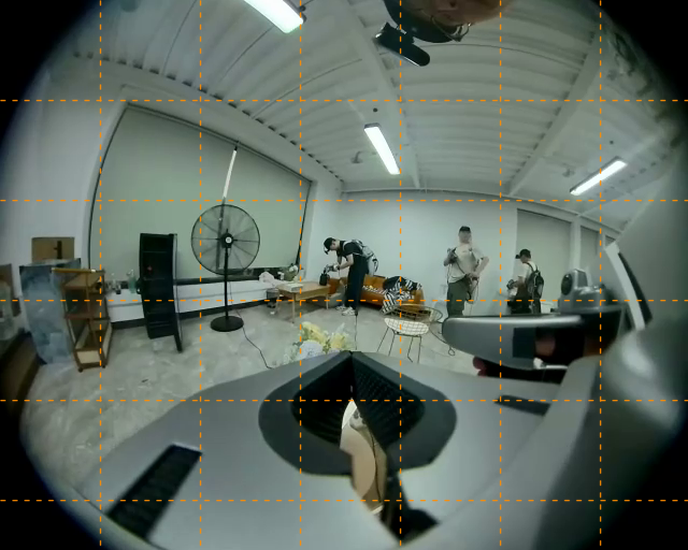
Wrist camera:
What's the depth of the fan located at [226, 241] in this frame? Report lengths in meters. about 1.5 m
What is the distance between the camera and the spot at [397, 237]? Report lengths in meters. about 3.4 m
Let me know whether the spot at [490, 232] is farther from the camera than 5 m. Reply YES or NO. NO
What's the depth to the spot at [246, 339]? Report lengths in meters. about 1.5 m
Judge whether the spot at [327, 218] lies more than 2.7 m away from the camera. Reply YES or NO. YES
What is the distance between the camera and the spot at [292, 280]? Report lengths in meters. about 2.7 m
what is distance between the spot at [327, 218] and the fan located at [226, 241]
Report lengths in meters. about 2.5 m
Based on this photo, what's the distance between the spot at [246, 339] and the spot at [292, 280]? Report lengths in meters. about 1.3 m
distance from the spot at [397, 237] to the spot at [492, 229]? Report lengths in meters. about 2.0 m
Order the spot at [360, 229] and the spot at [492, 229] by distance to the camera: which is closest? the spot at [492, 229]
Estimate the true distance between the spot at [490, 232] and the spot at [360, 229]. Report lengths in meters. about 2.8 m
